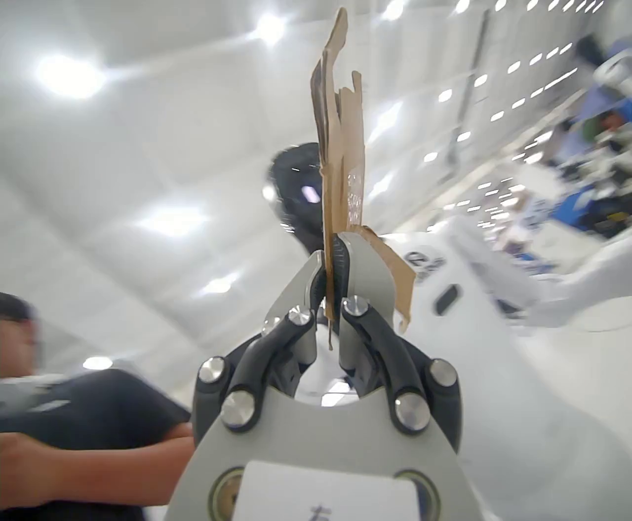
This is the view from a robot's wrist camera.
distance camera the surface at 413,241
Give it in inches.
17.2 in

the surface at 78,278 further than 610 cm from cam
no

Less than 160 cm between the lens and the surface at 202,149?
no

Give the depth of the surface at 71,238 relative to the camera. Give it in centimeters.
267.5 cm

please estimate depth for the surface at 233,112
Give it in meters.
2.870 m

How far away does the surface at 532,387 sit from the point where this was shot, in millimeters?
344 mm

